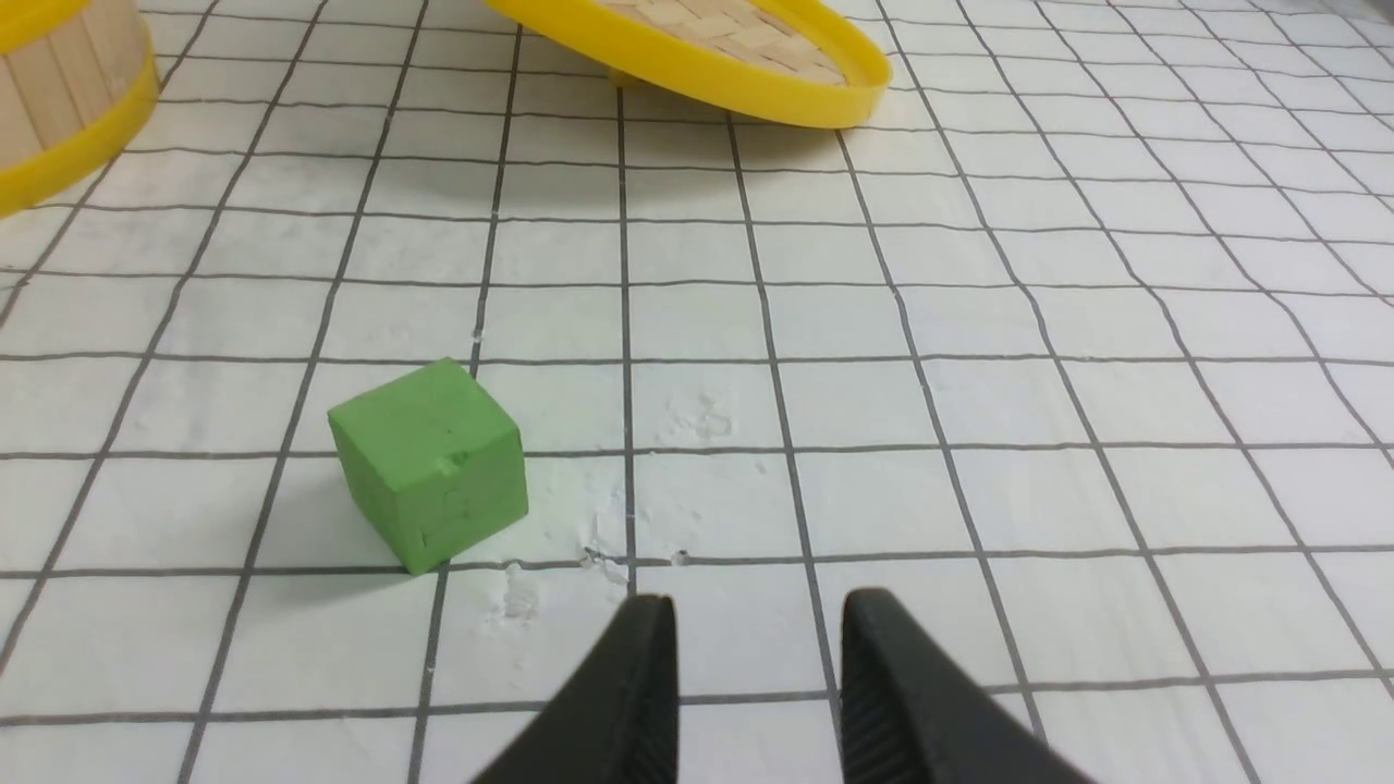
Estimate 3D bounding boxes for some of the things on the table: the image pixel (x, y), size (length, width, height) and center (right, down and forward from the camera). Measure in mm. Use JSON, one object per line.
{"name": "green cube", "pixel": [428, 455], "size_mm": [35, 34, 36], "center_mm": [-68, 22, 253]}

